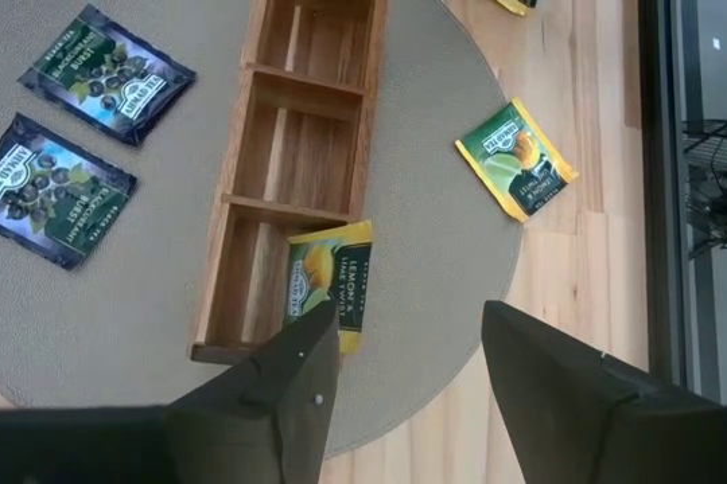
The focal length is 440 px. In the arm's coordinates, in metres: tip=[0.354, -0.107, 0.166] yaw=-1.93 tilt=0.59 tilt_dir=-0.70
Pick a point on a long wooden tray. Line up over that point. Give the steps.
Long wooden tray: at (302, 162)
Where the gripper would land: (350, 322)
Gap right in the image ≈ -0.024 m
Gap up in the image ≈ 0.103 m
Image right, in the arm's axes = (cos(yaw), sin(yaw)) = (cos(-1.93), sin(-1.93)) = (-0.352, -0.936)
Image up, in the arm's axes = (-sin(yaw), cos(yaw)) = (0.936, -0.352)
Move = gap right × image right + gap up × image up = -0.024 × (-0.352, -0.936) + 0.103 × (0.936, -0.352) = (0.105, -0.014) m
Goal = tip + move = (0.354, -0.107) + (0.105, -0.014) = (0.459, -0.121) m
Length of the move = √(0.105² + (-0.014)²) = 0.106 m
Lined up already (within 0.02 m)? 0.106 ≥ 0.02, so no
